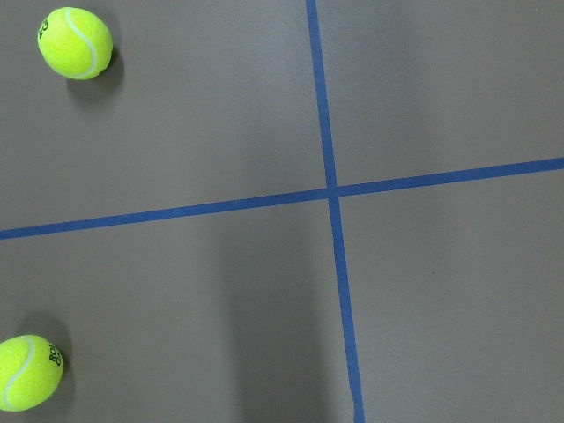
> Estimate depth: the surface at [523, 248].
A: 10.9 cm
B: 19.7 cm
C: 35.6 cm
C
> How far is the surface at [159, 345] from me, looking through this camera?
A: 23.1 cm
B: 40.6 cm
B
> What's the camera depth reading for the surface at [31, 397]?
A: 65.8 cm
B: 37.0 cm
B
